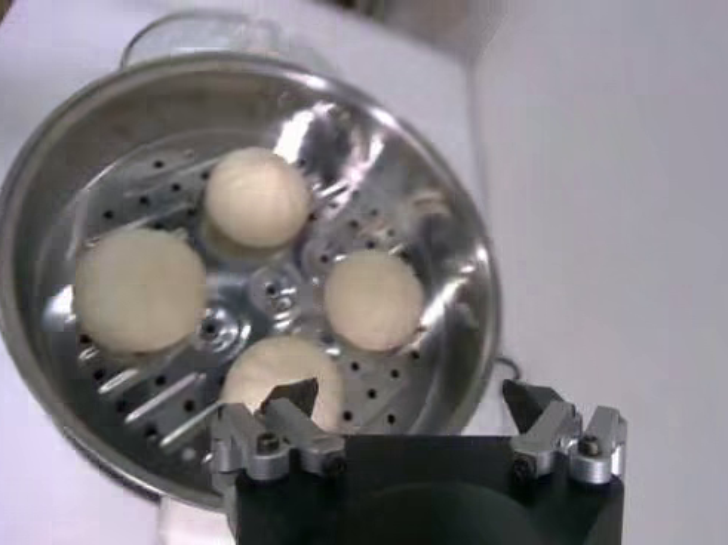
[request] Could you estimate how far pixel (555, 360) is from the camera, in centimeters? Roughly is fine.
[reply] 51cm.
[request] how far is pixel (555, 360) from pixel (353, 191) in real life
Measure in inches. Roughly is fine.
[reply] 11in.
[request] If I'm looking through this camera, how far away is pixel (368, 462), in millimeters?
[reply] 151mm.
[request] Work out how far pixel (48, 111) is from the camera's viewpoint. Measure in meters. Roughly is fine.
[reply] 0.51m.
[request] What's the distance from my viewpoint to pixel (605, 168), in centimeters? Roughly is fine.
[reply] 49cm.
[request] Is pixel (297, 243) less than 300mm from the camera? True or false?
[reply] False.
